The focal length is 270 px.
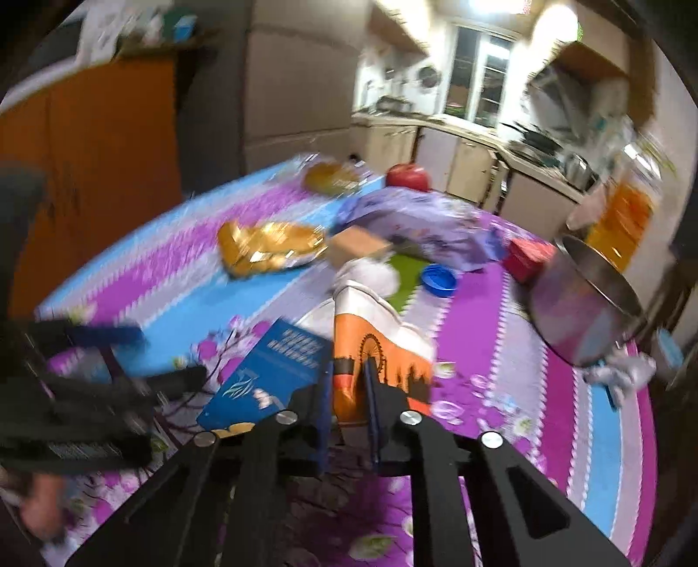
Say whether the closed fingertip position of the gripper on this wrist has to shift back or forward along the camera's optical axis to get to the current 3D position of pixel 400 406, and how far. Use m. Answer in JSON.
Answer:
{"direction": "back", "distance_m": 0.043}

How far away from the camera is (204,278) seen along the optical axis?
0.788 feet

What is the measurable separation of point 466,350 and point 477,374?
0.080 feet

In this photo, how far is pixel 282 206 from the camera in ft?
1.210

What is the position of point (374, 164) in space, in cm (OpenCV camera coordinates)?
(16.7, -85.1, 155.9)

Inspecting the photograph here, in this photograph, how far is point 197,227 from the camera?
316 mm

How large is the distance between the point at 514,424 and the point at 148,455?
257mm

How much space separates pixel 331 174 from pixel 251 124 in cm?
39.7

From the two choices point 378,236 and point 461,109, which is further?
point 461,109

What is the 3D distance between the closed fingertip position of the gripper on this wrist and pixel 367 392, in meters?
0.037

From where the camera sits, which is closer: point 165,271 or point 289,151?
point 165,271

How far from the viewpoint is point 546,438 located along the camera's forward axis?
14.6 cm

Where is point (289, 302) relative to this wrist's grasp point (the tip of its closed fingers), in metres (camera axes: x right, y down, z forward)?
(-0.052, -0.033, 0.099)

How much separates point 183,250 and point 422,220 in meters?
0.277

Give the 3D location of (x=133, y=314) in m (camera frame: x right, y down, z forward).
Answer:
(-0.205, 0.016, 0.194)

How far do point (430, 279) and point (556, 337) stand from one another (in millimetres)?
150

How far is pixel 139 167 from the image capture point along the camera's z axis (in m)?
0.528

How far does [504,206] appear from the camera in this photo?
119.4cm

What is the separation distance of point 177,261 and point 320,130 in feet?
2.578

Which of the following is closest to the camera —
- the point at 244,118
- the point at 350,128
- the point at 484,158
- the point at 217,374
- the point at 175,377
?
the point at 175,377

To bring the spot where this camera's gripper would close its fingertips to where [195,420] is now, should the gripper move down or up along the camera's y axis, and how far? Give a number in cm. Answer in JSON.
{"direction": "down", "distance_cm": 4.3}

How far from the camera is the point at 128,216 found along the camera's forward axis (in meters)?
0.570

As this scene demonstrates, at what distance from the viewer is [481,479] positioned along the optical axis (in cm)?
5.2

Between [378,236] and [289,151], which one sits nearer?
[378,236]

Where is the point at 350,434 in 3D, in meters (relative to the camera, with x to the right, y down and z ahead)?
(0.001, 0.057, 0.103)

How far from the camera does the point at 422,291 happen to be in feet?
0.852

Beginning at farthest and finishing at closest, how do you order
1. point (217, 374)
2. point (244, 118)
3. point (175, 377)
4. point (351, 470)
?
point (244, 118) > point (217, 374) > point (351, 470) > point (175, 377)
